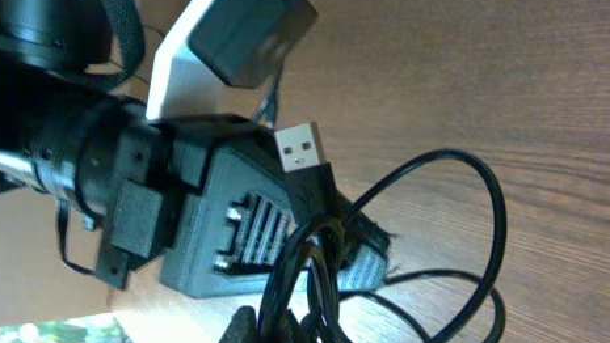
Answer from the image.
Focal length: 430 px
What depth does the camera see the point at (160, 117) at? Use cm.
17.0

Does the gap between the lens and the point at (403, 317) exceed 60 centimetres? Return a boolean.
False

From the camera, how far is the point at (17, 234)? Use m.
0.758

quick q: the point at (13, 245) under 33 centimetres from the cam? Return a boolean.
False

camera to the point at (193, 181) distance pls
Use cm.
15.2

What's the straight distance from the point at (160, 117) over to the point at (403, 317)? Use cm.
24.9

